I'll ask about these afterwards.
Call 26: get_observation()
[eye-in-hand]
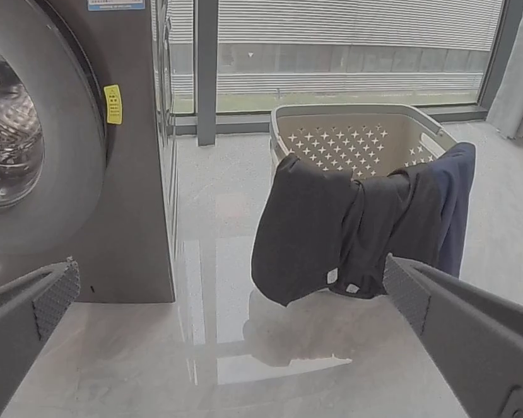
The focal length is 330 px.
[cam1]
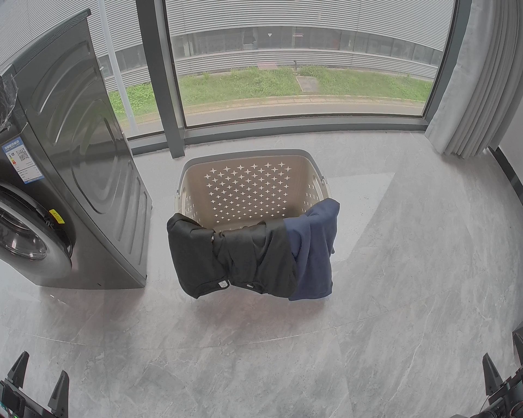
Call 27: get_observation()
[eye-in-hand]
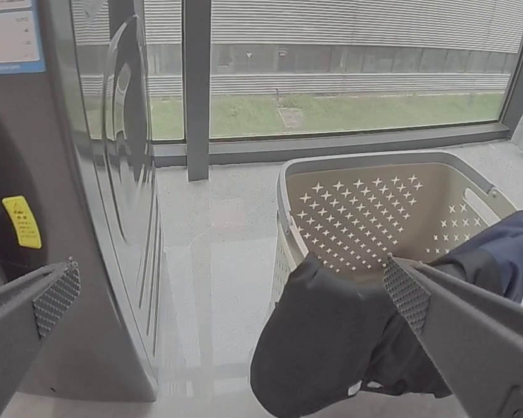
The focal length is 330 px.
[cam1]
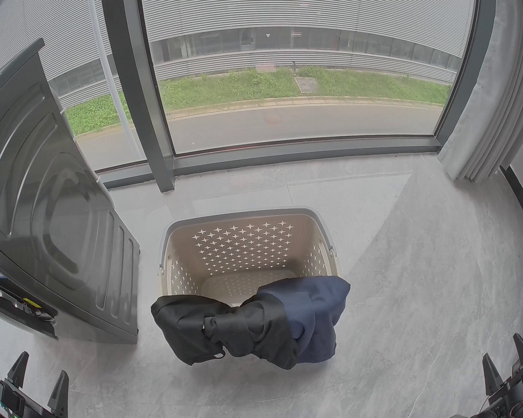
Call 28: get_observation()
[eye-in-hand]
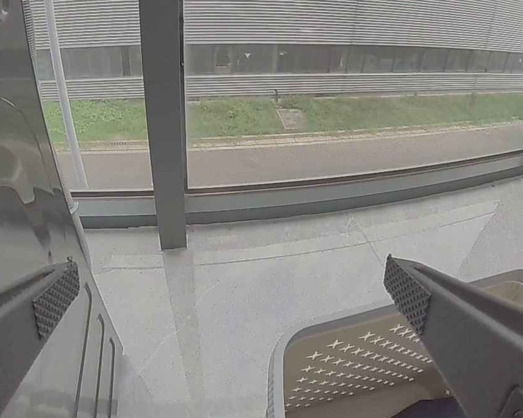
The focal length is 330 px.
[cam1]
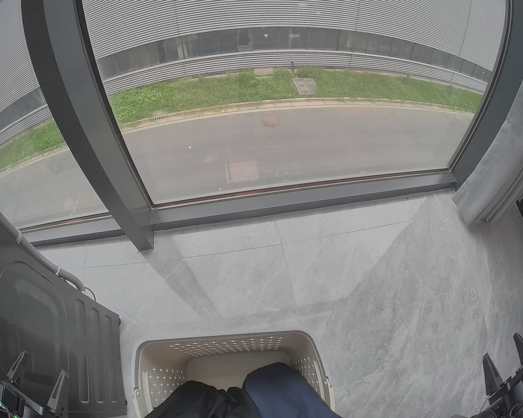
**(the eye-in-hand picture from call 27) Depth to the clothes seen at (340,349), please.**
15.9 inches

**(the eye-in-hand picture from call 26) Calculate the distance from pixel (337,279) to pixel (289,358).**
7.1 inches

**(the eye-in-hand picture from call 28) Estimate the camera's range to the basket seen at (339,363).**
16.9 inches

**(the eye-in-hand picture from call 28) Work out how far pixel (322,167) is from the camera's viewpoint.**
38.1 inches

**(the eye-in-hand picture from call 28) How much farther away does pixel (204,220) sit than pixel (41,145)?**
24.1 inches

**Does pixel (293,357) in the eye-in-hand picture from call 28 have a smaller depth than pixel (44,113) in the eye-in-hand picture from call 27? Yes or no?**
No

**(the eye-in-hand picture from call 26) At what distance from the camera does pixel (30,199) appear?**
16.5 inches

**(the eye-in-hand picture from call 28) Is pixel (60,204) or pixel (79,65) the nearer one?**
Pixel (60,204)

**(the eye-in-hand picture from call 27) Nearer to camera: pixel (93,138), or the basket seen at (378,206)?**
Pixel (93,138)

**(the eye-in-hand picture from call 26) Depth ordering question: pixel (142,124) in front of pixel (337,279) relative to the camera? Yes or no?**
Yes

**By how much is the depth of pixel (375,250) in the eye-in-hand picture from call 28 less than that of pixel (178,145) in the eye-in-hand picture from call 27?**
7.5 inches

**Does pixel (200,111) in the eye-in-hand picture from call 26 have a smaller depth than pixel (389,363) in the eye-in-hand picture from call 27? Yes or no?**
No

